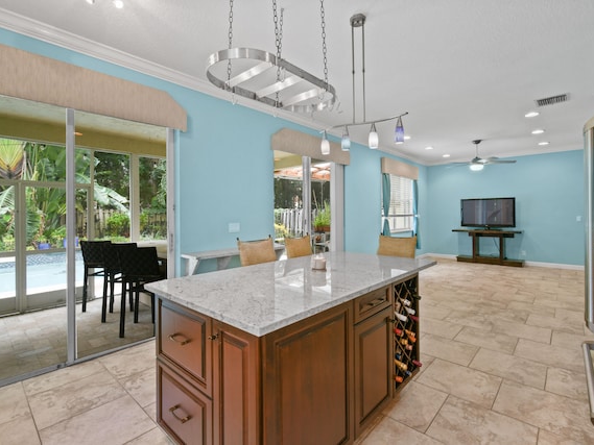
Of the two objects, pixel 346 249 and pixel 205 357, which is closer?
pixel 205 357

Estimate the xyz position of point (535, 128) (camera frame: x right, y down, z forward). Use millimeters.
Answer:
(4118, -1623, 5103)

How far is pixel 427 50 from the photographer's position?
266 cm

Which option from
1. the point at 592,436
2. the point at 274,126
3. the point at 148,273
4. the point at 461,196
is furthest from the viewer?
the point at 461,196

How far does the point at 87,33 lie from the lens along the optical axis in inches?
93.7

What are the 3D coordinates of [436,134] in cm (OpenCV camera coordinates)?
(262, -164, 554)

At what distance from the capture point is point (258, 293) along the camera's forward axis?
1.51 metres

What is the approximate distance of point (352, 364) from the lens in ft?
4.93

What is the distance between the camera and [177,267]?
3105 mm

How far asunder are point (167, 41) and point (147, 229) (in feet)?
6.38

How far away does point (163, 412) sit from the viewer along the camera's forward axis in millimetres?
1607

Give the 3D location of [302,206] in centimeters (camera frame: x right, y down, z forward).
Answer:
(9, -25, 481)

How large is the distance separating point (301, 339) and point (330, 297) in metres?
0.25

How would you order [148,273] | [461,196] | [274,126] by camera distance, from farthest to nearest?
[461,196] > [274,126] > [148,273]

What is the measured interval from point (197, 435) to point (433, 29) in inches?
122

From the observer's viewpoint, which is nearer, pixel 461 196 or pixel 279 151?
pixel 279 151

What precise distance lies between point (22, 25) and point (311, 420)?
126 inches

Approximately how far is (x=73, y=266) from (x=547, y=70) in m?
4.86

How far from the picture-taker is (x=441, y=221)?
8337 mm

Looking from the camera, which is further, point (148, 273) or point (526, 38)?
point (148, 273)

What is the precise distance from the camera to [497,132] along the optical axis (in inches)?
212

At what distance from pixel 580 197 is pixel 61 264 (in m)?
9.05

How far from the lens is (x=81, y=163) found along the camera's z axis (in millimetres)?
2739
